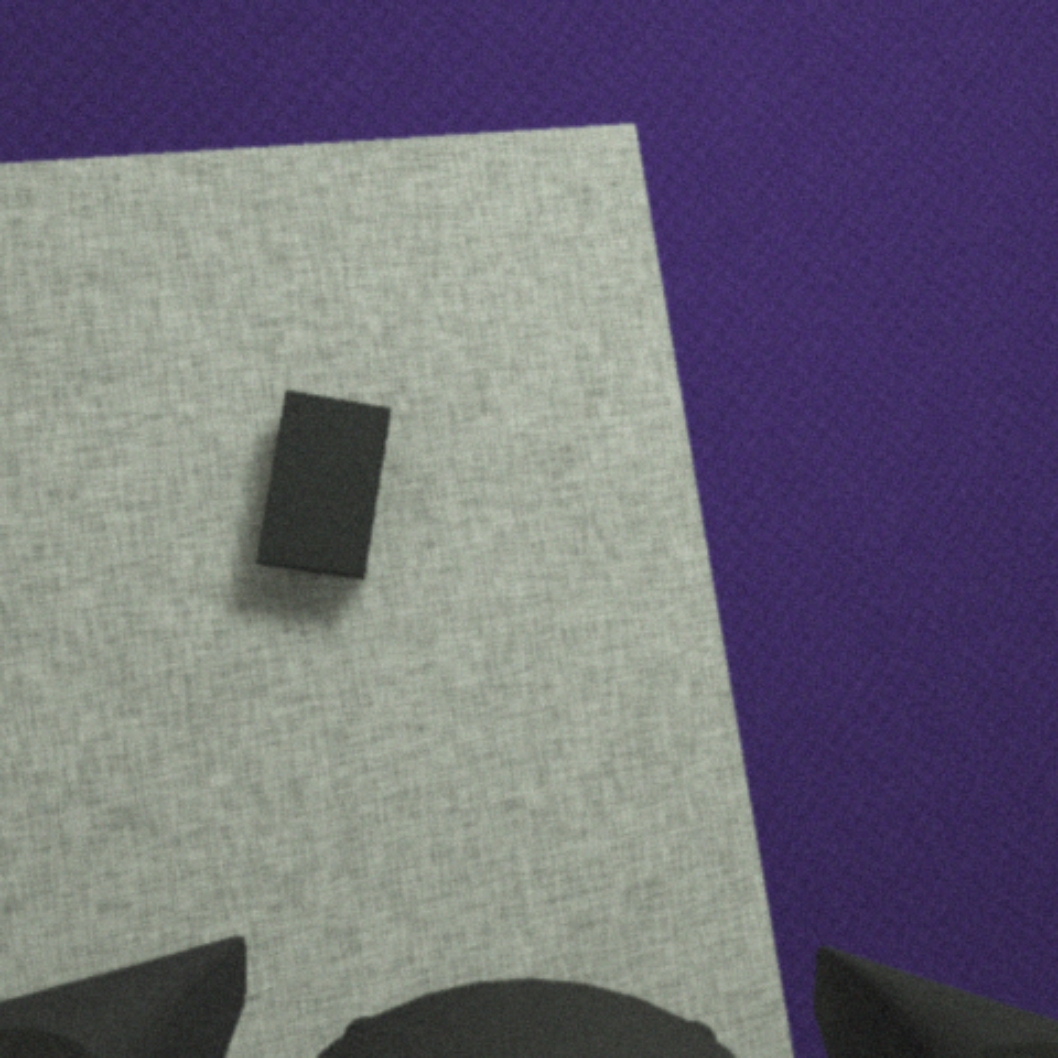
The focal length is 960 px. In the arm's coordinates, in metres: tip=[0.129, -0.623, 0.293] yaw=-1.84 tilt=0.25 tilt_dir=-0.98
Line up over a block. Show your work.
Block: pixel (325, 486)
Going straight down, the gripper lands at: (431, 733)
Gap right in the picture ≈ -0.052 m
Gap up in the picture ≈ 0.110 m
Picture right, in the arm's axes = (cos(yaw), sin(yaw)) = (cos(-1.84), sin(-1.84)) = (-0.266, -0.964)
Picture up, in the arm's axes = (-sin(yaw), cos(yaw)) = (0.964, -0.266)
Move = gap right × picture right + gap up × picture up = -0.052 × (-0.266, -0.964) + 0.110 × (0.964, -0.266) = (0.120, 0.021) m
Goal = tip + move = (0.129, -0.623) + (0.120, 0.021) = (0.249, -0.602) m
Distance to move = √(0.120² + 0.021²) = 0.122 m
Lined up before the move (within 0.02 m)? 0.122 ≥ 0.02, so no
